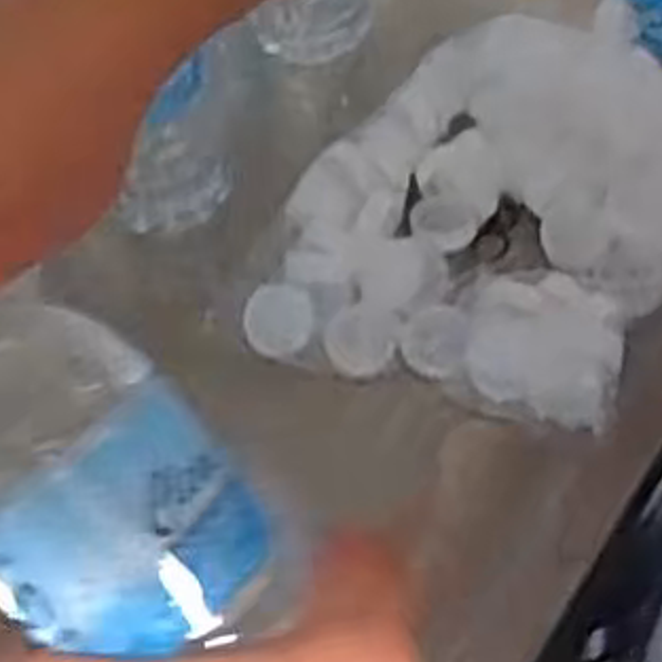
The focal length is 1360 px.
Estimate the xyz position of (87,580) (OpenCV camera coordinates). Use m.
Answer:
(-0.052, 0.054, 0.314)

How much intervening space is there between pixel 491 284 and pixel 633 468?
102 mm

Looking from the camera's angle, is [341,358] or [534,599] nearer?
[534,599]

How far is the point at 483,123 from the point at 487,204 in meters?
0.041

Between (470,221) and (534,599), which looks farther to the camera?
(470,221)

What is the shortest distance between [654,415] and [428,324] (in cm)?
10.9

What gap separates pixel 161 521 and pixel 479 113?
1.262 ft

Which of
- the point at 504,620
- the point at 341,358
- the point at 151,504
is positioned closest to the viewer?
the point at 151,504

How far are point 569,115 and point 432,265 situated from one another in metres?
0.098

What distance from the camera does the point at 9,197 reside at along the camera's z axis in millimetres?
319

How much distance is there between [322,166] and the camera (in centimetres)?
64.1

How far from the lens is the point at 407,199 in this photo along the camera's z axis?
62.9cm

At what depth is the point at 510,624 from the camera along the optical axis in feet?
1.808

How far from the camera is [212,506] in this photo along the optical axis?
0.328 m

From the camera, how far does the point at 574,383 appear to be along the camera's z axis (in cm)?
58.3

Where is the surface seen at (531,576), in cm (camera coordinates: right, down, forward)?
(8.3, 10.1, 56.8)

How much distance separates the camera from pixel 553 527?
58.4 centimetres

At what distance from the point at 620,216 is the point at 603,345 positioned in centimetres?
6.8

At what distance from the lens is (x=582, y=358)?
583 mm

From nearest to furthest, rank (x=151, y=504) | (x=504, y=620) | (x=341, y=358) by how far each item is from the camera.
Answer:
1. (x=151, y=504)
2. (x=504, y=620)
3. (x=341, y=358)

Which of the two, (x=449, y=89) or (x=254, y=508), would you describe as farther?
(x=449, y=89)

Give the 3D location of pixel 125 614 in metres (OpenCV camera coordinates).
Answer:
(-0.044, 0.061, 0.312)

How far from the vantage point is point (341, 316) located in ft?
2.056
